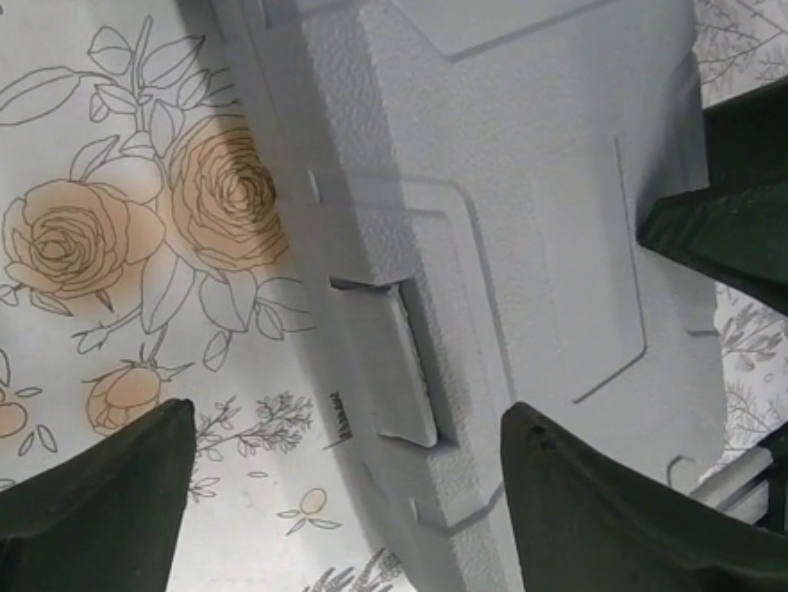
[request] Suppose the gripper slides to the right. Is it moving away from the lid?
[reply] no
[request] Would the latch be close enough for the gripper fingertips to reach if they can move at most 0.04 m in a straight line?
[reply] yes
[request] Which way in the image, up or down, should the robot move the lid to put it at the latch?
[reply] down
